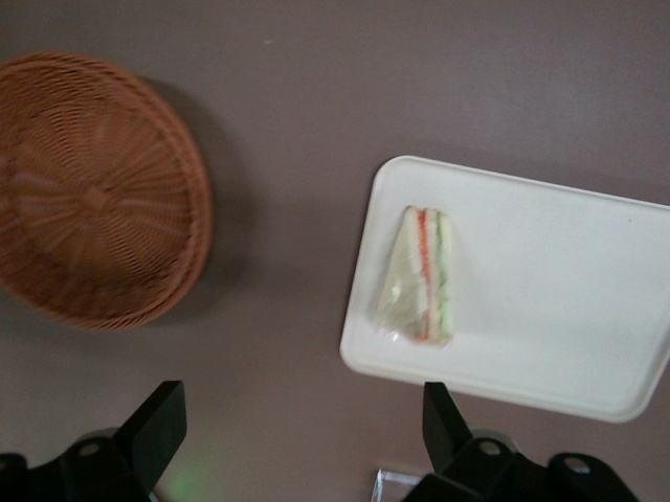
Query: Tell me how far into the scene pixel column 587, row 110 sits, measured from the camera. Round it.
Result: 41cm
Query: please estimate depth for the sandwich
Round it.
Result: 46cm
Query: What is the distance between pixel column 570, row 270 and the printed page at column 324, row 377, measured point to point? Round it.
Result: no printed page in view
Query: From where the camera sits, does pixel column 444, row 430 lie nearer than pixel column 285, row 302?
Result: yes
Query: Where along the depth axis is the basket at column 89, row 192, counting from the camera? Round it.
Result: 46cm
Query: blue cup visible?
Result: no
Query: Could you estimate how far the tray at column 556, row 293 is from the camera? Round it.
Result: 47cm
